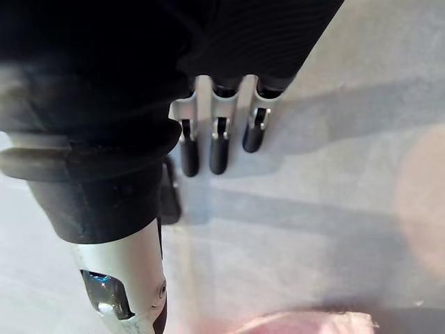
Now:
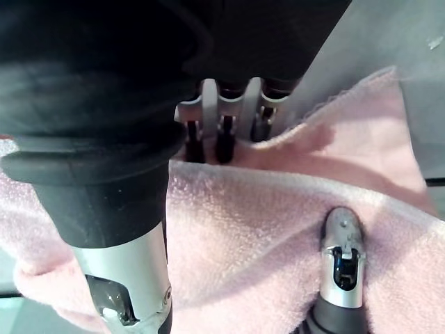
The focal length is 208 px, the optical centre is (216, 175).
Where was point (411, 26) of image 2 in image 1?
[395, 262]
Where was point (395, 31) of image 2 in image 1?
[385, 265]
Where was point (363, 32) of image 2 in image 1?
[363, 266]
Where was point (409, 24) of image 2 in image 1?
[393, 261]
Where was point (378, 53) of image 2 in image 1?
[376, 273]
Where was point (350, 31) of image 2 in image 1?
[354, 266]
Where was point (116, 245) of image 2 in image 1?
moved
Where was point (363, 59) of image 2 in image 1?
[367, 276]
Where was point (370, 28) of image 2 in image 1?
[367, 264]
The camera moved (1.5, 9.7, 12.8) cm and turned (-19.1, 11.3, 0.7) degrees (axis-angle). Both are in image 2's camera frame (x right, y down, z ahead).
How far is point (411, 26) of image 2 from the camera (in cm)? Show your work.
Same point in image 1: (395, 262)
Lens distortion: too large to triangulate
Estimated depth ≈ 11.9 cm
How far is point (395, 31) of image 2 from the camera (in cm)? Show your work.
Same point in image 1: (385, 265)
Lens distortion: too large to triangulate
Estimated depth ≈ 12.1 cm
